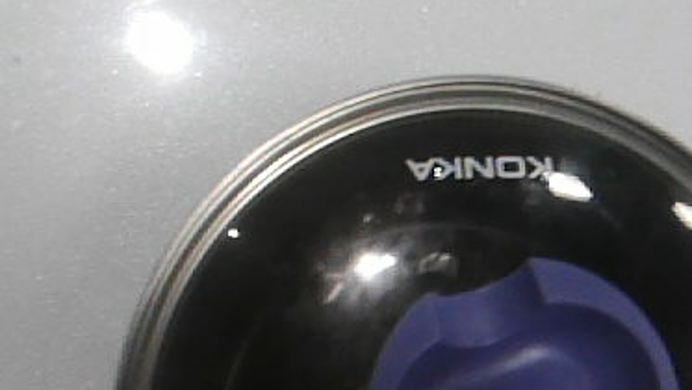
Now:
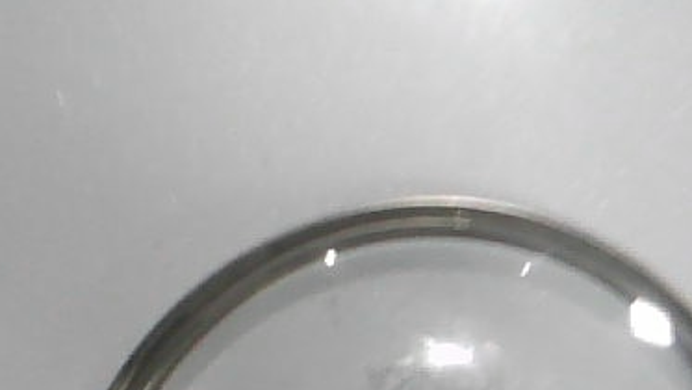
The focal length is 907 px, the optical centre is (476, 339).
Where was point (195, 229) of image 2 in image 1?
out of view
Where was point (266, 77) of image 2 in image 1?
out of view
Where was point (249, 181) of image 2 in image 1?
out of view
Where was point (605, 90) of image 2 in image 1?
out of view
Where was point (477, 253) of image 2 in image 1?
out of view
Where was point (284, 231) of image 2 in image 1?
out of view
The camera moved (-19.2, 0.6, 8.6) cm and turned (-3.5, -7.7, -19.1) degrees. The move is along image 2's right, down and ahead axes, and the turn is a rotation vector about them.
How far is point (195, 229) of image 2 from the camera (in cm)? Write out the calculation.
Same point in image 1: out of view, so can't triangulate
Depth: about 21.8 cm
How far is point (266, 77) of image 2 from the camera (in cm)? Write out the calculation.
Same point in image 1: out of view, so can't triangulate
Depth: about 21.9 cm
